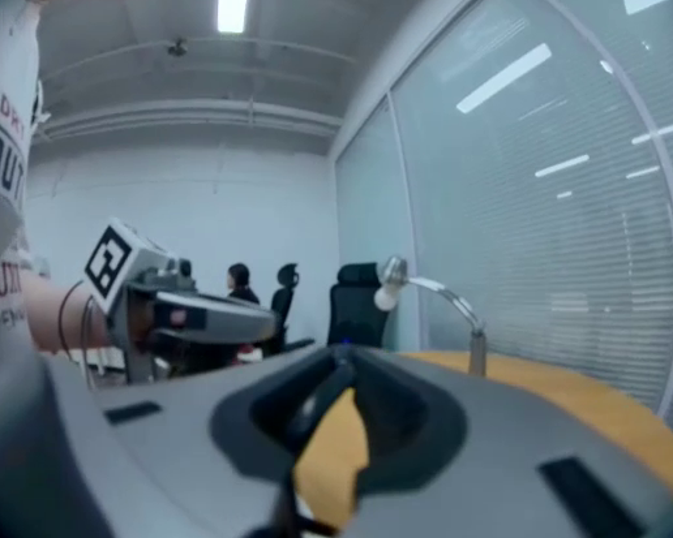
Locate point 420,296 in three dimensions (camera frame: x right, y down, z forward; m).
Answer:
(0.455, 0.153, 1.014)

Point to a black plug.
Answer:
[309, 416]

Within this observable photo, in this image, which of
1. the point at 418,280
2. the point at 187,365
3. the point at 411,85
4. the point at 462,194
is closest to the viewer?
the point at 187,365

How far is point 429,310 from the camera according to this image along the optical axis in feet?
3.133

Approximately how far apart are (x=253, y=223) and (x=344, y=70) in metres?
2.146

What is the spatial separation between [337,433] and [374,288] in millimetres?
976

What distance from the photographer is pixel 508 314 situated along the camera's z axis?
577 mm

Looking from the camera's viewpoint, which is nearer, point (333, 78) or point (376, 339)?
point (376, 339)

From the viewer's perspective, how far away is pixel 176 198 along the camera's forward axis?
1740mm

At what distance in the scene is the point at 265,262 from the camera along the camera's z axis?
196.6 cm

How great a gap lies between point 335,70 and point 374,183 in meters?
1.988

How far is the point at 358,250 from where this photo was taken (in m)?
1.691

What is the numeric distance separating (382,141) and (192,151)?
2.201m

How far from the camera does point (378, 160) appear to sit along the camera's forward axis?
1310mm

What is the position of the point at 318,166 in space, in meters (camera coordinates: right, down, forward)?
(-0.226, -1.288, 2.259)

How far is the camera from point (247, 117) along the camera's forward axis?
161.9cm

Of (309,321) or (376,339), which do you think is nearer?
(376,339)

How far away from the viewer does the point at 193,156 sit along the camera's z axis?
181.4cm
